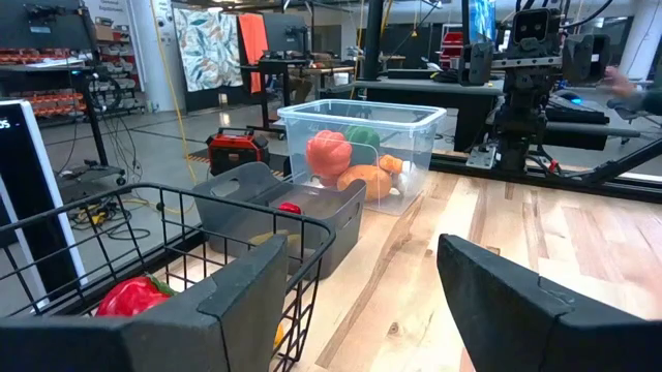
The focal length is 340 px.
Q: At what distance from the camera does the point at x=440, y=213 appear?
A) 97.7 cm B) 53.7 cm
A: B
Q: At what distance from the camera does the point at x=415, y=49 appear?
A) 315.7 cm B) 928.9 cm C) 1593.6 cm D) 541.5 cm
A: D
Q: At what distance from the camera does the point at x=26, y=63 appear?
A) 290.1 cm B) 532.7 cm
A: A
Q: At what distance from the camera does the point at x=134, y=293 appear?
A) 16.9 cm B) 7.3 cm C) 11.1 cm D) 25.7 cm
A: D
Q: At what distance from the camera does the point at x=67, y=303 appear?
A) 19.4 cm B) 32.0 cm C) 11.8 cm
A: B
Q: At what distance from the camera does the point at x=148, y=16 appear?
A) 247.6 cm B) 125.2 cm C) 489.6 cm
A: C
